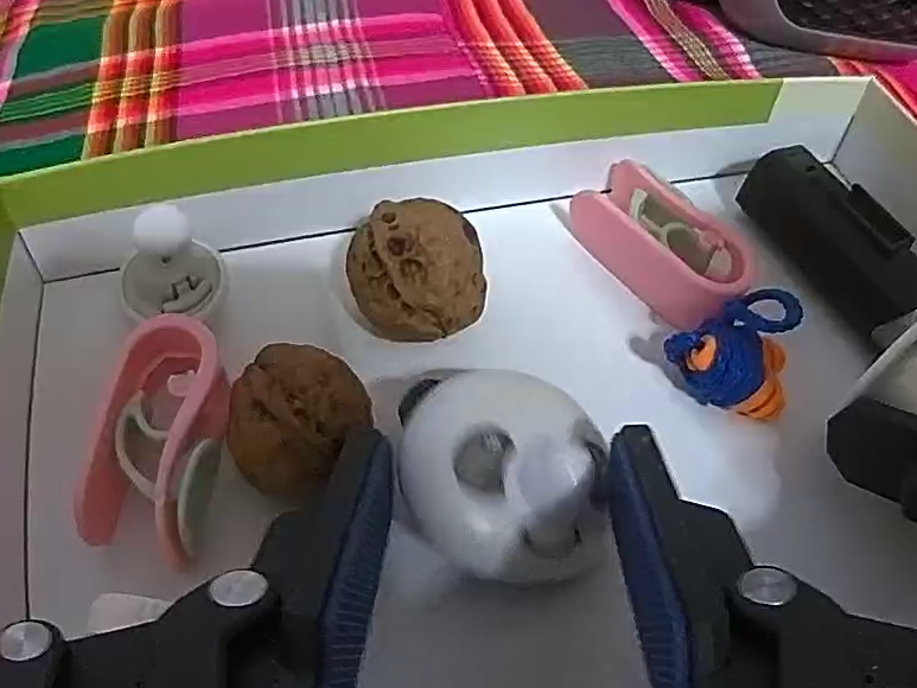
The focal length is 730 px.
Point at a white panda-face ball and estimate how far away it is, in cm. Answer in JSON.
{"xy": [505, 489], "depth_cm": 10.8}
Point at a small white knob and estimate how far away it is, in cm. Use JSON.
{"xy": [170, 269], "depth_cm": 14.1}
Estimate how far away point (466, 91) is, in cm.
22.3
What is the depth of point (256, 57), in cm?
22.7
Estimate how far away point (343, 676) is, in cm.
7.3
